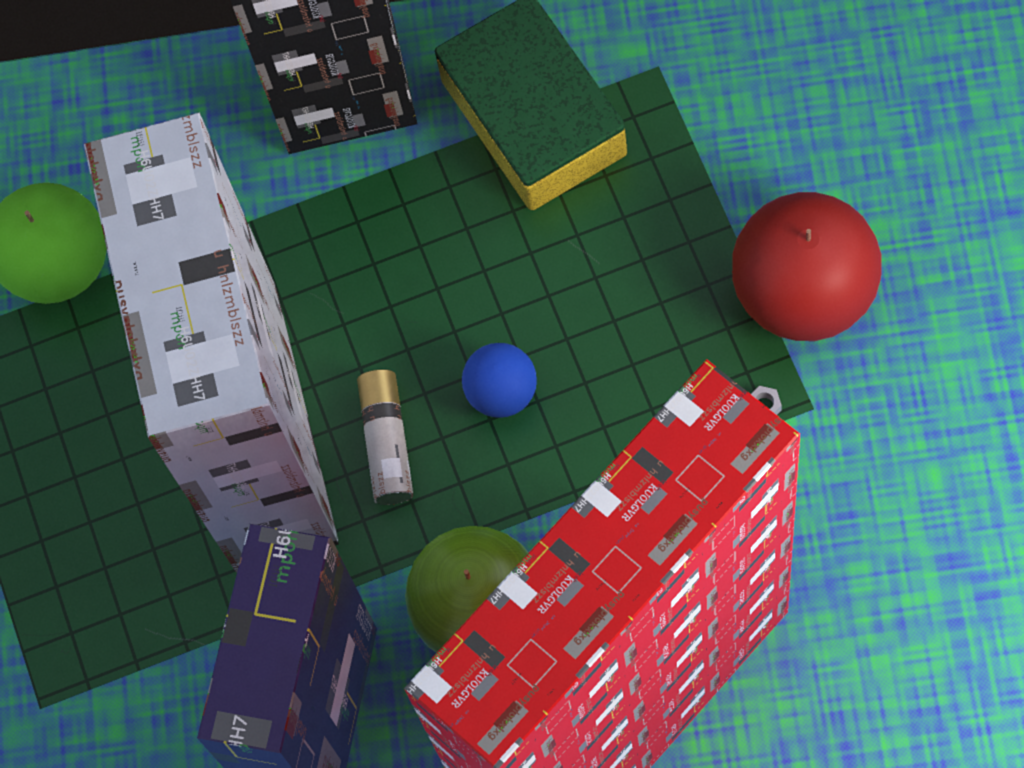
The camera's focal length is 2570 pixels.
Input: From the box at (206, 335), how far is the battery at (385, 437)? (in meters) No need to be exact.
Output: 0.2 metres.
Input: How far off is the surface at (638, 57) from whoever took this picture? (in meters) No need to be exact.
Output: 1.5 metres.
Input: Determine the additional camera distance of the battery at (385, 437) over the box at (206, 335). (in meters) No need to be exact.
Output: 0.2 metres.
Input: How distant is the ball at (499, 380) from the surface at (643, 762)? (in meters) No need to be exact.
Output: 0.2 metres.
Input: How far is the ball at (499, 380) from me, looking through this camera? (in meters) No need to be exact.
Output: 1.4 metres.
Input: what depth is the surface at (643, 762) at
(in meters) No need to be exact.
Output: 1.3 metres.
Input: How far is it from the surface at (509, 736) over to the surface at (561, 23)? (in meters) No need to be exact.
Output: 0.6 metres.
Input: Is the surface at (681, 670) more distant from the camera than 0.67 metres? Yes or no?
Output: Yes.
